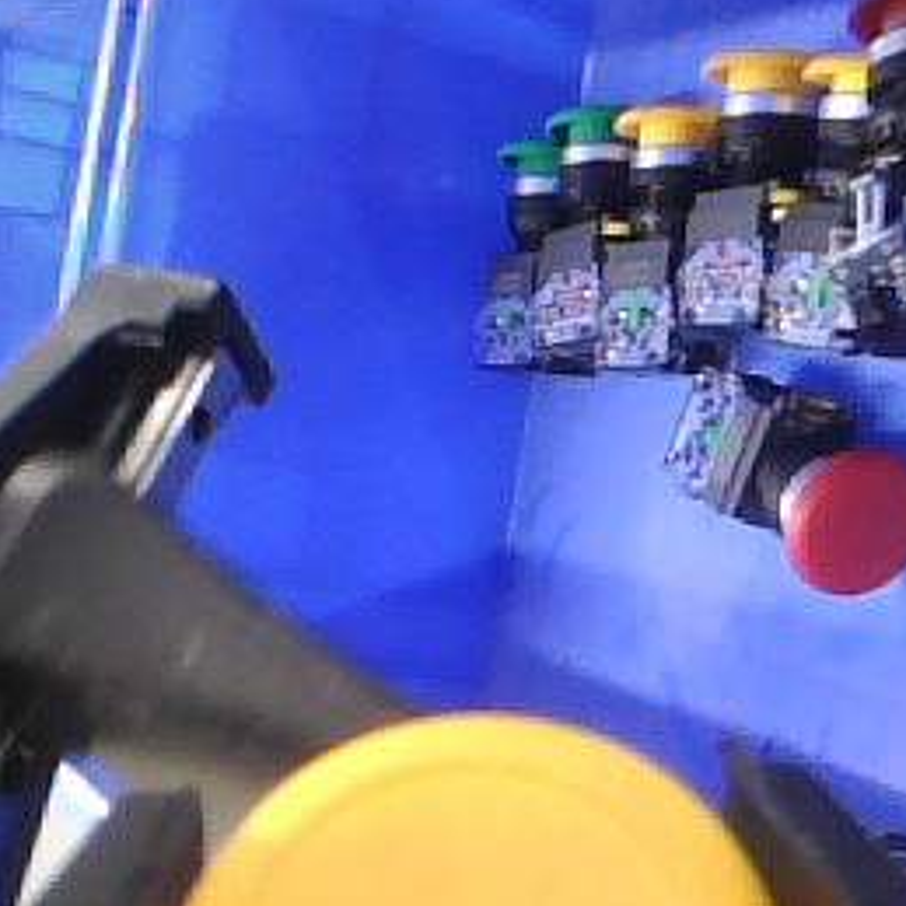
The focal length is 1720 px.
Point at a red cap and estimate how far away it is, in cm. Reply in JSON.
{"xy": [855, 519], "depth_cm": 41.7}
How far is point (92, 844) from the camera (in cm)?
10.3
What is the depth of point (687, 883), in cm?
9.1
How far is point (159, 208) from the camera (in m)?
0.550
